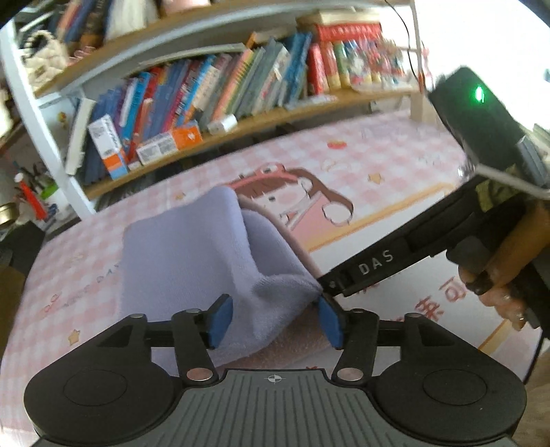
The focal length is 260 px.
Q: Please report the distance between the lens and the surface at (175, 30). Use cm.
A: 40.4 centimeters
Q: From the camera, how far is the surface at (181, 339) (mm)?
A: 76 millimeters
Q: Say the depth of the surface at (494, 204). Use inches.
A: 3.5 inches
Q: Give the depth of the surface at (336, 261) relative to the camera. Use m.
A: 0.260 meters
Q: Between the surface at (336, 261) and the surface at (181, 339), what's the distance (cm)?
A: 20.7 centimeters
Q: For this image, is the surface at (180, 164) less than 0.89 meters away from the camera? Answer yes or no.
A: yes
